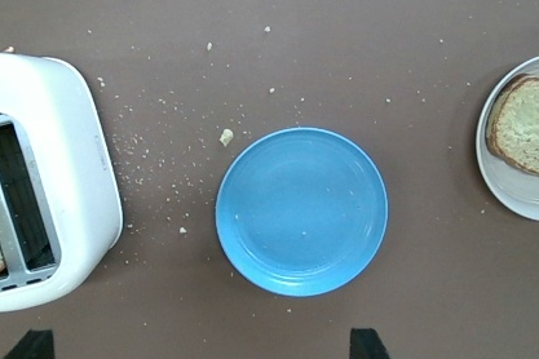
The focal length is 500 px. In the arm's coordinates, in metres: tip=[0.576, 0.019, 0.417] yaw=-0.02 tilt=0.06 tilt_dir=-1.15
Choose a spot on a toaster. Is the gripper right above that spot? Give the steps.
Toaster: at (63, 132)
Going straight down, the gripper lands at: (217, 153)
Error right in the image ≈ -0.131 m
Error up in the image ≈ 0.042 m
Image right, in the arm's axes = (cos(yaw), sin(yaw)) = (cos(-0.02), sin(-0.02)) = (1.000, -0.020)
Image up, in the arm's axes = (-sin(yaw), cos(yaw)) = (0.020, 1.000)
Move = error right × image right + error up × image up = -0.131 × (1.000, -0.020) + 0.042 × (0.020, 1.000) = (-0.130, 0.045) m
Goal = tip + move = (0.576, 0.019) + (-0.130, 0.045) = (0.446, 0.064) m
Length of the move = √((-0.130)² + 0.045²) = 0.138 m
Lined up (within 0.02 m)? 0.138 ≥ 0.02, so no
